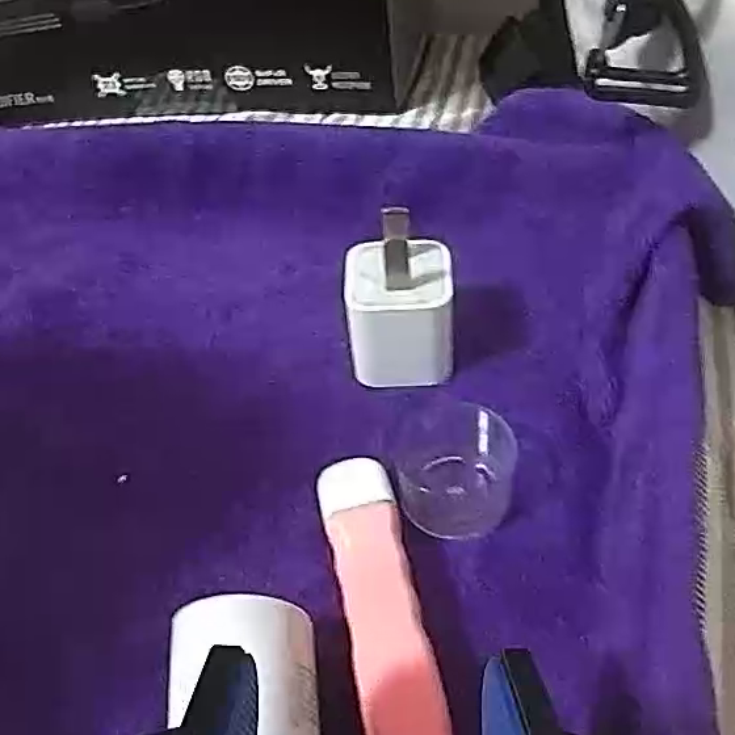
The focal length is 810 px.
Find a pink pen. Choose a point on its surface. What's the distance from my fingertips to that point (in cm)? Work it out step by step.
Where the fingertips would meet: at (377, 686), depth ≈ 12.9 cm
Pink pen: at (393, 659), depth ≈ 15.5 cm
Forward = object depth - fingertip depth = 15.5 - 12.9 = 2.6 cm
Right of the fingertips ≈ 0.3 cm
Down from the fingertips ≈ 0.2 cm
Total distance = √(forward² + right² + down²) = √(2.6² + 0.3² + 0.2²) = 2.6 cm
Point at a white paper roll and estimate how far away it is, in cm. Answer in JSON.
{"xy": [269, 629], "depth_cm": 14.8}
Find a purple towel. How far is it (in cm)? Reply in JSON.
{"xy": [124, 386], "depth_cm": 22.3}
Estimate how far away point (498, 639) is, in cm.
16.8
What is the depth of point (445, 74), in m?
0.330
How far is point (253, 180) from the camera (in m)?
0.247
